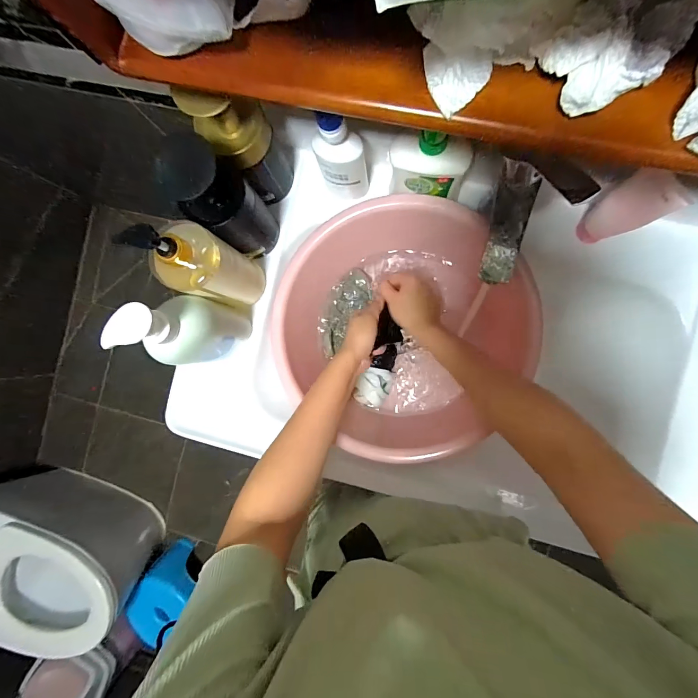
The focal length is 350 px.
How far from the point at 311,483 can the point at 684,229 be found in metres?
0.601

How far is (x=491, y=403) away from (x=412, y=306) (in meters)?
0.164

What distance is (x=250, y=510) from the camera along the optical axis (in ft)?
1.076

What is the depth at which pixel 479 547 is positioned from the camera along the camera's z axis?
0.336 m

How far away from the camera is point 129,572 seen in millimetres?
1399

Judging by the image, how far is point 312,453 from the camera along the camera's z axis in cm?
37.4

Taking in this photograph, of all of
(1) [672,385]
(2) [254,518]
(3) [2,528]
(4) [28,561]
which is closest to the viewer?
(2) [254,518]

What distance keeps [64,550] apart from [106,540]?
14.4 centimetres

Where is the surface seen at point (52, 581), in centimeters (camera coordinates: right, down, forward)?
(-107.1, 83.9, 126.5)

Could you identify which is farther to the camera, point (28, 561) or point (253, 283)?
point (28, 561)

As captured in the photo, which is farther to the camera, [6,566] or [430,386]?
[6,566]

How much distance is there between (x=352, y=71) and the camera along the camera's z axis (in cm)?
25.6

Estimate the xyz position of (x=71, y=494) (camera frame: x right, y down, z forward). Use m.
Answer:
(-1.047, 0.549, 1.319)

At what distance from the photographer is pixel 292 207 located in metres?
0.540

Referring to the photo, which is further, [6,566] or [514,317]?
[6,566]

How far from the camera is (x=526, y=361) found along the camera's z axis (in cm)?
42.8

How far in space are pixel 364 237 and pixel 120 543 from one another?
1.624m

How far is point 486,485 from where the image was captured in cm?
52.6

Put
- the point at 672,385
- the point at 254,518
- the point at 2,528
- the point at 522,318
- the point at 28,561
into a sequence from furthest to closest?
the point at 28,561 → the point at 2,528 → the point at 672,385 → the point at 522,318 → the point at 254,518

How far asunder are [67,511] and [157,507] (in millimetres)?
303

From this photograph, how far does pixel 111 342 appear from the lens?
32.8 cm

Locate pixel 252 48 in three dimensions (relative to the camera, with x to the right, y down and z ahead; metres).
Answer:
(-0.072, -0.223, 0.259)

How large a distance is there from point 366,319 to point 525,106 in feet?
0.872
